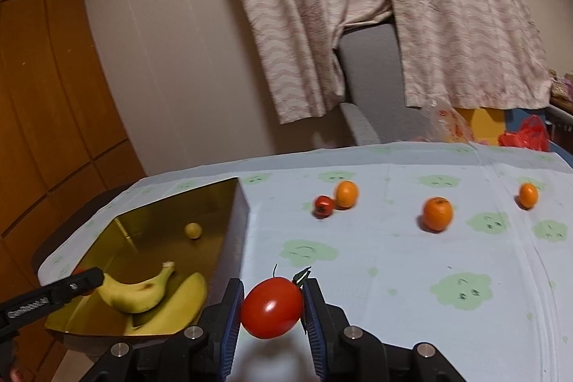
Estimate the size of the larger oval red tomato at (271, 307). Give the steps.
Physical size ~ 2.6 cm
Edge pixels: (251, 289), (293, 326)
Size in pixels = sqrt((293 - 251)**2 + (326 - 289)**2) = 56 px
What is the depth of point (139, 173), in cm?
162.9
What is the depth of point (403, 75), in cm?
78.8
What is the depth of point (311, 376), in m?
0.160
